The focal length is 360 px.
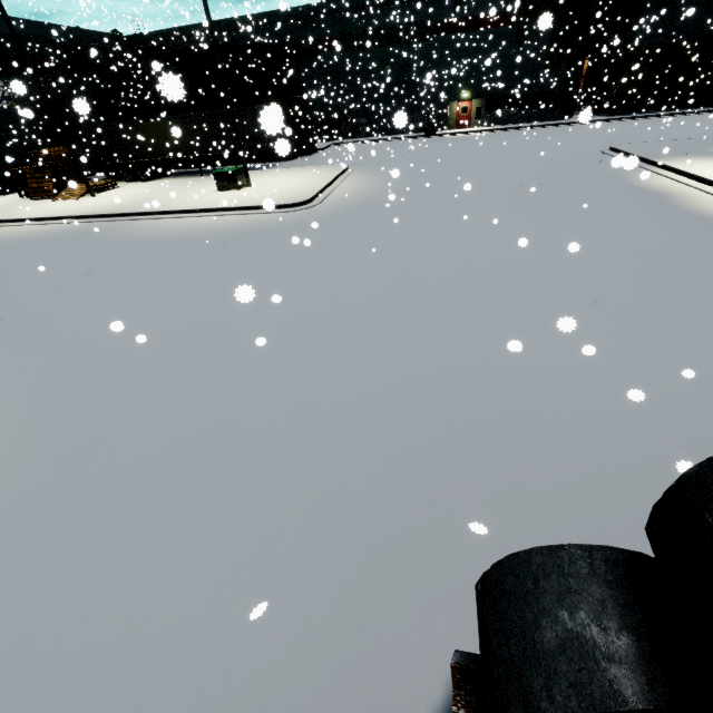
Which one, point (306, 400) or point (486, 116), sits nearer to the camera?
point (306, 400)

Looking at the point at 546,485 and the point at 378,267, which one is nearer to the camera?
the point at 546,485

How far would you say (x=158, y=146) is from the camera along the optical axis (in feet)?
92.0

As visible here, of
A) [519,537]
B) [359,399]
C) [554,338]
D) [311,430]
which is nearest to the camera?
[519,537]

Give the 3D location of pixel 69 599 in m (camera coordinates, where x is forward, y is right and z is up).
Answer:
(3.56, -2.86, -2.43)

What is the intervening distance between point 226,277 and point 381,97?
36263mm

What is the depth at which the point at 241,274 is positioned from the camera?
10258 millimetres

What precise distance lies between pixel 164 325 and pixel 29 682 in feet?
20.9

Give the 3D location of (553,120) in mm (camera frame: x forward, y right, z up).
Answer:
(34781, 19184, 22988)

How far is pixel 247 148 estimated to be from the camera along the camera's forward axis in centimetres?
2697

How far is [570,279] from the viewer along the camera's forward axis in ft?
26.8

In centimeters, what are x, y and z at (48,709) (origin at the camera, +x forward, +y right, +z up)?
(290, -251, -287)

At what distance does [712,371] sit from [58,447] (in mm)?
9834

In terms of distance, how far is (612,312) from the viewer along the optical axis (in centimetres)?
690

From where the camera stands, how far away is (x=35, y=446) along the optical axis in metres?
5.37

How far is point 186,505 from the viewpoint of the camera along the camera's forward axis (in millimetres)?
4312

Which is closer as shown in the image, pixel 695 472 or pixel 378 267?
pixel 695 472

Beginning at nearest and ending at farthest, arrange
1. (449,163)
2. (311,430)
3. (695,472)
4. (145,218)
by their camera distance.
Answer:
(695,472) < (311,430) < (145,218) < (449,163)

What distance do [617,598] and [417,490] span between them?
3.12m

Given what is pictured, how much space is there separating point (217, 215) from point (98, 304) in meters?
8.65

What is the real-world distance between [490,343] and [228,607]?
5404mm

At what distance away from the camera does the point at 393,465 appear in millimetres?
4500

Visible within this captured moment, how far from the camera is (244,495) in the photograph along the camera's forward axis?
434 cm
